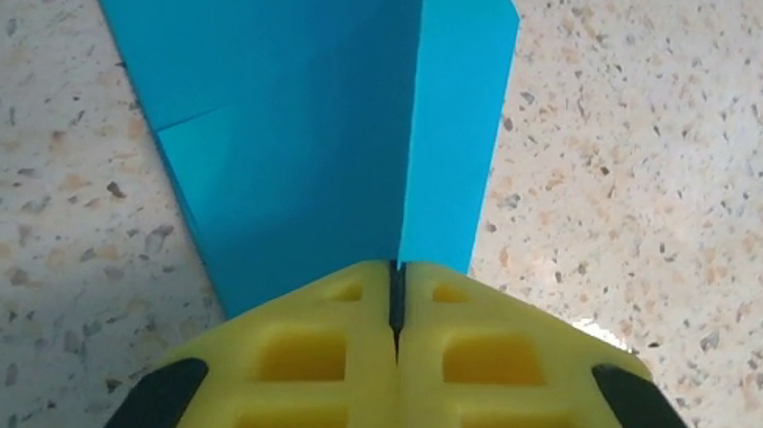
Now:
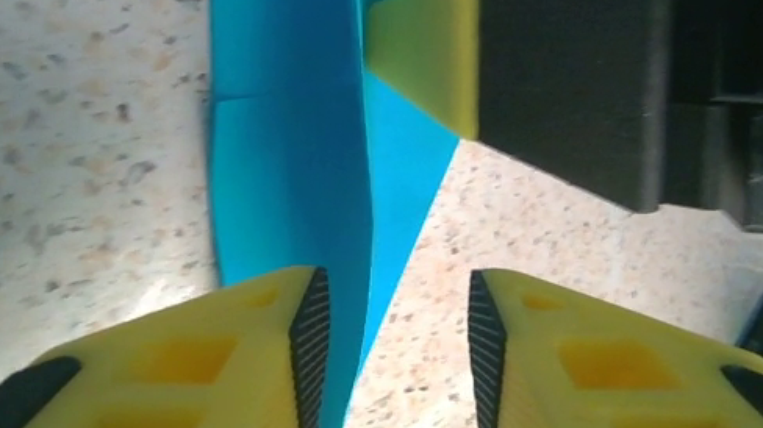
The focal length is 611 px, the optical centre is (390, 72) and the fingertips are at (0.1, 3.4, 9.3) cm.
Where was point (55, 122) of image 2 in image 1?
[49, 228]
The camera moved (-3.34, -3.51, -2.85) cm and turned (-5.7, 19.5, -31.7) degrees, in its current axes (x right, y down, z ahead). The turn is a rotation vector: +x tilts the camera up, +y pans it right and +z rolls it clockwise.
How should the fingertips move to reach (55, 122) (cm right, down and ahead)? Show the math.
Match in image 1: (49, 228)
Lens distortion: small
With the camera's turn undone = (49, 228) rotated by (5.7, -19.5, 31.7) degrees = (-320, -128)
Disparity in x = -320 − 55 = -375 px
Pixels from centre = -320 − 390 = -710 px
Depth = (focal length × move right − pixels from centre × move ahead) / disparity = (611 × (-3.34) − (-710) × (-2.85)) / (-375) = (-2040.74 − 2023.5) / (-375) = -4064.24 / (-375) = 10.8 cm
Right of the camera = (x − centre x) × depth / focal length = (55 − 390) × 10.8 / 611 = -5.9 cm
Down from the camera = (y − centre y) × depth / focal length = (122 − 72) × 10.8 / 611 = 0.9 cm
From the fingertips = (right, down, depth) − fingertips = (-5.9, 0.9, 10.8) − (0.1, 3.4, 9.3) = (-6.0, -2.5, 1.5) cm
Is that point where the fingertips would close? no
